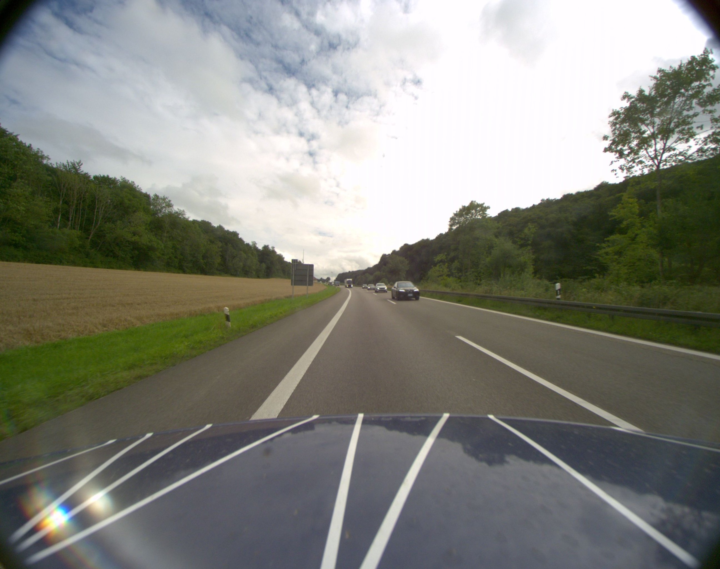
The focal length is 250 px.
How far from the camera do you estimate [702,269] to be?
55.6 feet

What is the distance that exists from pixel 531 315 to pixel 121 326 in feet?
55.4

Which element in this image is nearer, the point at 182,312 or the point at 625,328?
the point at 625,328

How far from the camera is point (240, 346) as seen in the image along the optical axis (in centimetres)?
717

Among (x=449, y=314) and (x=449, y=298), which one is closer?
(x=449, y=314)

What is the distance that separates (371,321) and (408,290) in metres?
14.0

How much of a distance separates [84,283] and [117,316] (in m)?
18.8

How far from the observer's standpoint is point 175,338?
26.2ft

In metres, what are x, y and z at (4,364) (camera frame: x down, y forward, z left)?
(1.84, 6.07, 8.58)

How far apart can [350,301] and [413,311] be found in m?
10.1

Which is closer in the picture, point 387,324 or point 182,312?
point 387,324

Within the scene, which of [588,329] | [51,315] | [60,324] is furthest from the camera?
[51,315]

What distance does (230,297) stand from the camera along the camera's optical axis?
25519 millimetres

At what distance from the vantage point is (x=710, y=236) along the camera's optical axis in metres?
16.1

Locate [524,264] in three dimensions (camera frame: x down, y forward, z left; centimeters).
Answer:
(-341, 3709, -2390)

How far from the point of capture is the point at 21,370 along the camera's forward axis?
5.66m

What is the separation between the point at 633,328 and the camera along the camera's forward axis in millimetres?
7253

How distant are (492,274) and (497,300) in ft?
94.2

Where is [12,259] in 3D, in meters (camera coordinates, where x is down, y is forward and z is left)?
(-4.89, 43.73, 60.33)

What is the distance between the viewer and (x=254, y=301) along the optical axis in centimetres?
2396

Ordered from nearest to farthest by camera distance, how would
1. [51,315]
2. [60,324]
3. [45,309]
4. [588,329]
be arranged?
[588,329] → [60,324] → [51,315] → [45,309]

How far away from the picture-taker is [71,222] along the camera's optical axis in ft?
185

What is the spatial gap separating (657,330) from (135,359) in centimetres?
1316
